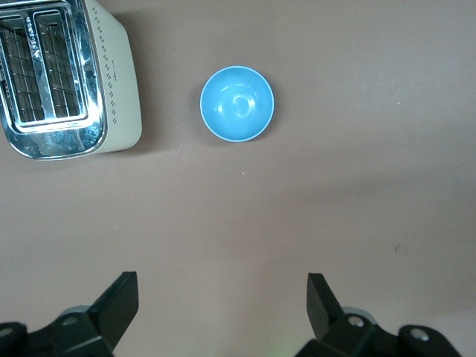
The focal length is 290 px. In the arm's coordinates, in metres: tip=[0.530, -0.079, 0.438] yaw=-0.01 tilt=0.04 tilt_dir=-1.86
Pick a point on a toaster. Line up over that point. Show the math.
Toaster: pixel (70, 104)
Going straight down, the gripper lands at: (237, 184)
Error right in the image ≈ -0.243 m
Error up in the image ≈ 0.148 m
Image right, in the arm's axes = (cos(yaw), sin(yaw)) = (cos(-0.01), sin(-0.01)) = (1.000, -0.010)
Image up, in the arm's axes = (-sin(yaw), cos(yaw)) = (0.010, 1.000)
Move = error right × image right + error up × image up = -0.243 × (1.000, -0.010) + 0.148 × (0.010, 1.000) = (-0.242, 0.150) m
Goal = tip + move = (0.530, -0.079) + (-0.242, 0.150) = (0.288, 0.071) m
Distance to move = √((-0.242)² + 0.150²) = 0.285 m
Lined up before moving (within 0.02 m)? 0.285 ≥ 0.02, so no
